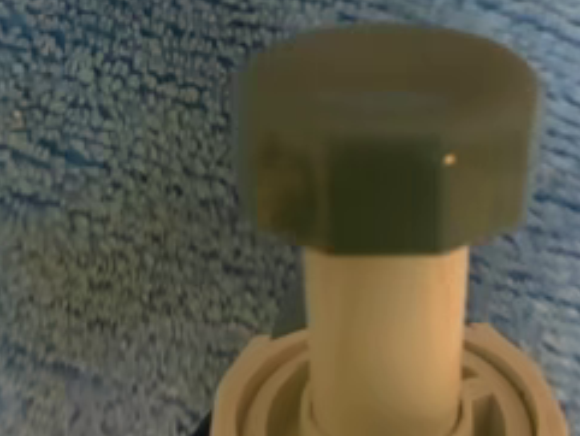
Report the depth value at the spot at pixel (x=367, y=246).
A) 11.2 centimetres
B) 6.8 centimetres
B

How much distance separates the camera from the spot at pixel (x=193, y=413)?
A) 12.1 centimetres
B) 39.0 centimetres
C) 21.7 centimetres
A

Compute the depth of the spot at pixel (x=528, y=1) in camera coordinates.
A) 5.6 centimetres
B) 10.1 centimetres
B

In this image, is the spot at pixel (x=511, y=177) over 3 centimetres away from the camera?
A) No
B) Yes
B

